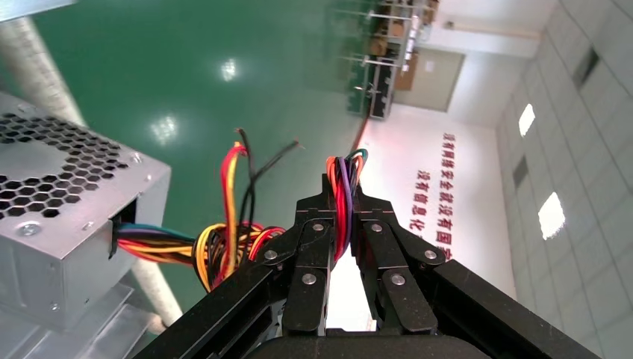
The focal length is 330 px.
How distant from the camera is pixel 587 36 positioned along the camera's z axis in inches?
157.93

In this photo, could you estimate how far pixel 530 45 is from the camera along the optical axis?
5.171m

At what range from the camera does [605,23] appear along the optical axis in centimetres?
372.1

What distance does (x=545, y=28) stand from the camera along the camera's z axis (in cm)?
503.8
